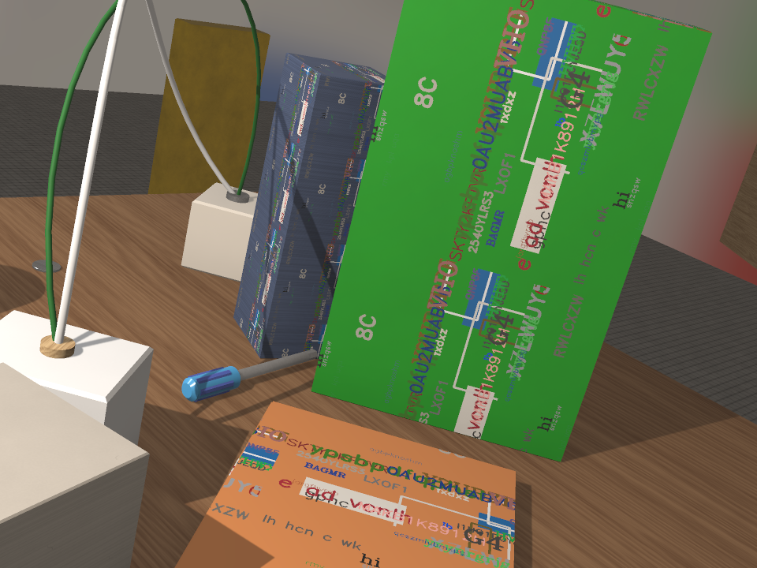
> How far back from the lens is point x=315, y=271?
Approx. 27.6 inches
> How far are the coin at pixel x=41, y=266 and point x=1, y=90 from each other?
Approx. 182.8 inches
> Estimate the distance that separates the box at pixel x=306, y=203 and point x=207, y=184.
Approx. 96.0 inches
